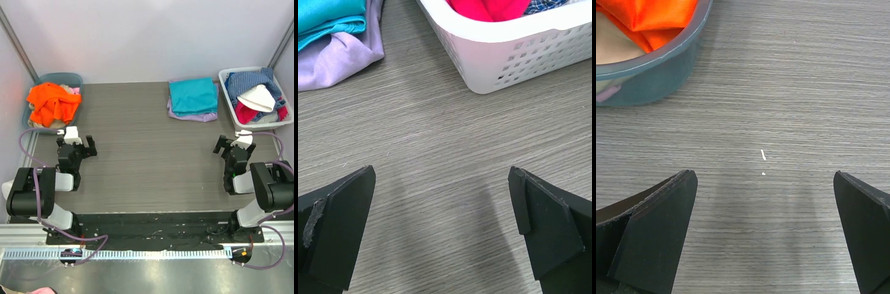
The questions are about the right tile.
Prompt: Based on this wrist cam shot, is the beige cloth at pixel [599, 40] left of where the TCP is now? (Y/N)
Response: Y.

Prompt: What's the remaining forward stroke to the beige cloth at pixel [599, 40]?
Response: About 12.0 cm.

